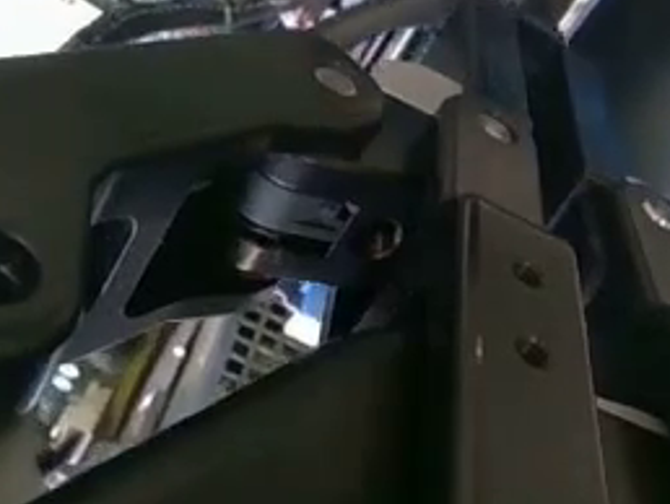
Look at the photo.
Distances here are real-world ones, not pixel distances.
The point at <512, 136> and the point at <531, 401> sit about 1.9 in from each other.
In camera coordinates, the point at <531, 401> has a depth of 3.1 in.
Seen from the camera, the point at <260, 240> lies at a depth of 4.3 in.
Of the point at <512, 136> and the point at <86, 206>, the shallower in depth is the point at <86, 206>.
